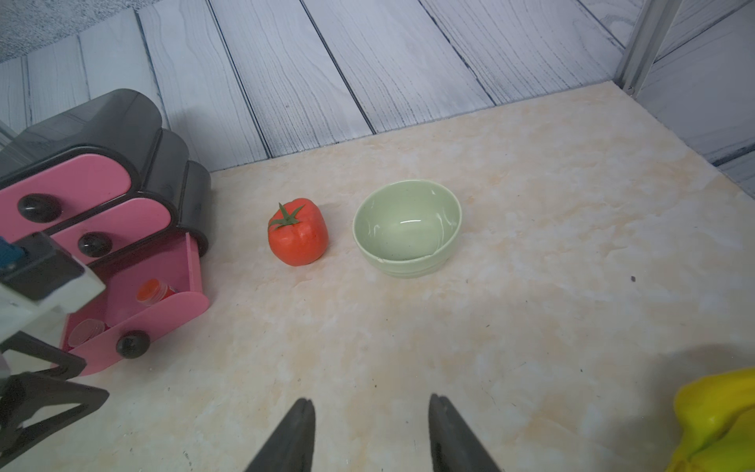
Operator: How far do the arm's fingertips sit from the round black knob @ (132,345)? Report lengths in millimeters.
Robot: 352 millimeters.
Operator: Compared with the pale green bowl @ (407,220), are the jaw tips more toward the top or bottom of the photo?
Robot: Bottom.
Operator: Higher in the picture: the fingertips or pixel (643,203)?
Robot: Pixel (643,203).
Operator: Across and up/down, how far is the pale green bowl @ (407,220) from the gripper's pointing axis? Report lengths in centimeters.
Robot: Right by 4.0 centimeters, down by 2.7 centimeters.
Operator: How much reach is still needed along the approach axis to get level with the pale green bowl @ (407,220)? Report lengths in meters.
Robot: 0.243 meters.
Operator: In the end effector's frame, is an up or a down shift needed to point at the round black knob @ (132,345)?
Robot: Down.
